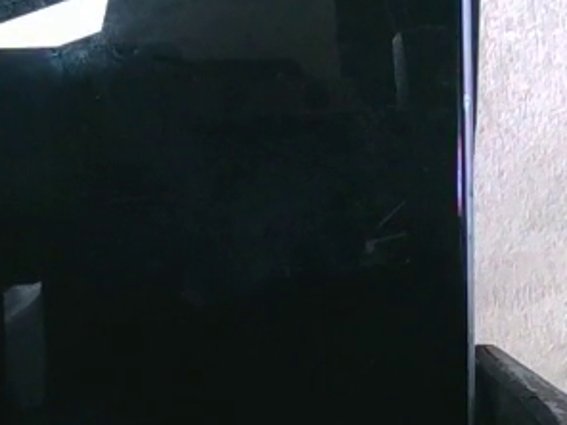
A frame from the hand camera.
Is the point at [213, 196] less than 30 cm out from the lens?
yes
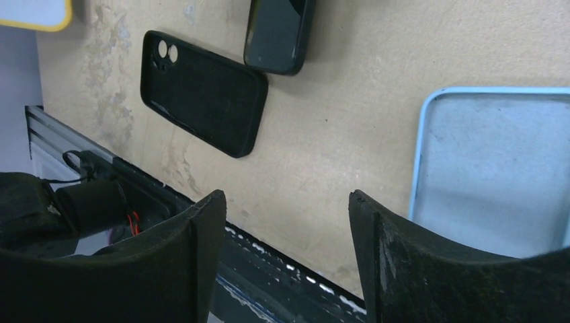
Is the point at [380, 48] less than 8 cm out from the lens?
no
